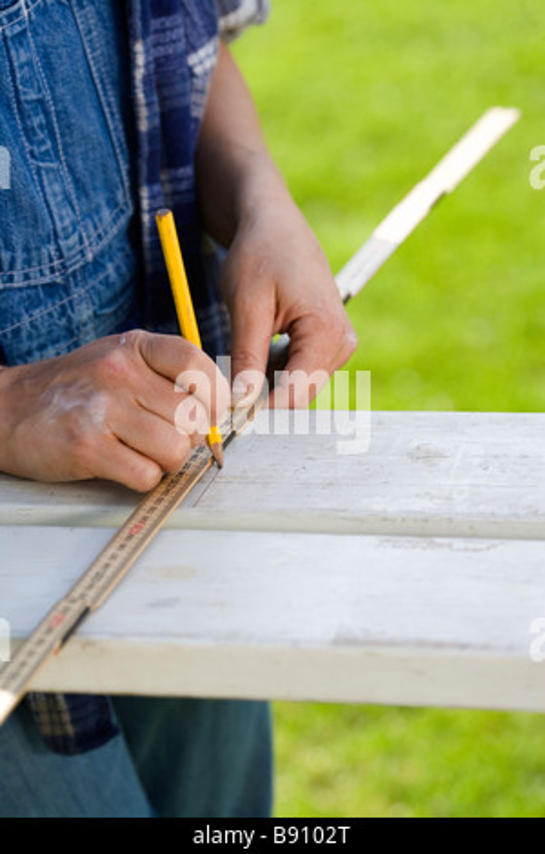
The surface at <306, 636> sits 83.3 cm from the camera.
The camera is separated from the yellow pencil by 99.6 cm.
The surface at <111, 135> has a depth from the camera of 112.5 cm.
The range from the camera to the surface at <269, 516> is 93.4 cm.
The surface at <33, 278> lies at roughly 106.5 cm from the camera.
